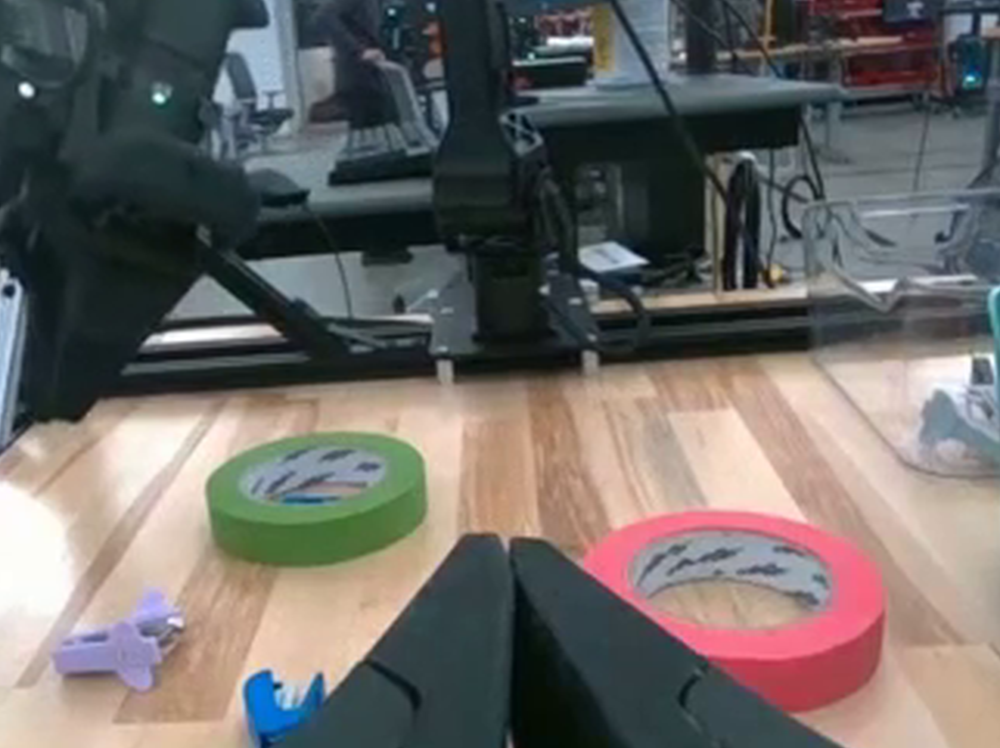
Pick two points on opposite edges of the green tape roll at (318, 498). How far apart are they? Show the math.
Actual span ≈ 11.3 cm
Edges: (208, 510), (424, 489)
Span in pixels = √((424 - 208)² + (510 - 489)²) = 217 px
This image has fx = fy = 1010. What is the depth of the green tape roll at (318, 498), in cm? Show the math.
Depth = focal length × actual span / span in pixels = 1010 × 11.3 / 217 = 52.6 cm
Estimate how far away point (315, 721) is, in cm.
6.6
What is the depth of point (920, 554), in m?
0.457
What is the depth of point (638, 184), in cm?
117.5
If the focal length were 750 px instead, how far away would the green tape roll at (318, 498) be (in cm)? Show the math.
Depth = focal length × actual span / span in pixels = 750 × 11.3 / 217 = 39.1 cm
